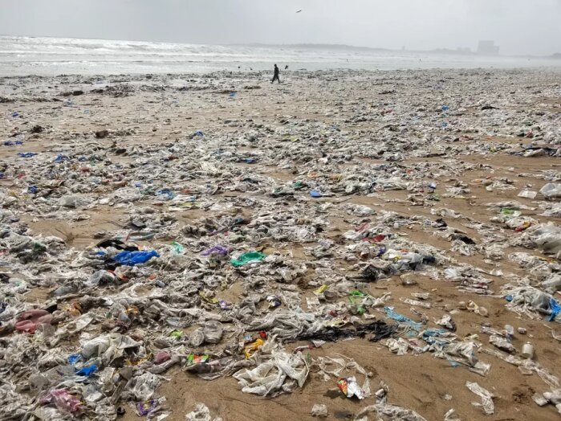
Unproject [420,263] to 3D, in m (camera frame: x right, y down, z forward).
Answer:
(1.63, 0.62, 4.40)

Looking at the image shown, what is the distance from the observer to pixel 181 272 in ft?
14.5

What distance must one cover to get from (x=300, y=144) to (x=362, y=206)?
436 centimetres

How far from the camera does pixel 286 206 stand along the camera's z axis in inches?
247

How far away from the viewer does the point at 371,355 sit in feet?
10.4

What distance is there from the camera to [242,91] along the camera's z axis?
2068 cm

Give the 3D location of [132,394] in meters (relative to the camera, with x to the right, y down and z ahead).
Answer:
(-1.10, 1.36, 2.79)

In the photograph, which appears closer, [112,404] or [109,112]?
[112,404]

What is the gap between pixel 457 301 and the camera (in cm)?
379

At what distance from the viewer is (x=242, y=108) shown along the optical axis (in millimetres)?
15623

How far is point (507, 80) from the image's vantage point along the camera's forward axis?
26.7 m

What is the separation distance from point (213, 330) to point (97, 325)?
1105mm

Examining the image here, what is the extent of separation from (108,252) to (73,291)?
75 cm

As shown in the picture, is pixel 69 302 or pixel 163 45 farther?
pixel 163 45

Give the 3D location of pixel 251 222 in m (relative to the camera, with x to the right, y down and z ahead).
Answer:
(-0.44, 0.18, 5.71)

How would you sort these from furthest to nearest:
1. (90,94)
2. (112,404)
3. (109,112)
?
(90,94) > (109,112) > (112,404)

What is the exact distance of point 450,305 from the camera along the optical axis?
3740 mm

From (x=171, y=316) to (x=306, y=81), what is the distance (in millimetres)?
25034

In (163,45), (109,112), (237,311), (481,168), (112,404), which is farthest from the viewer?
(163,45)

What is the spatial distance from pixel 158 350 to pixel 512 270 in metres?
3.83

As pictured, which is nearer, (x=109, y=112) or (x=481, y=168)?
(x=481, y=168)

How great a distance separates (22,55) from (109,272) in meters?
39.9

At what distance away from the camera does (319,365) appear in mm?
3055
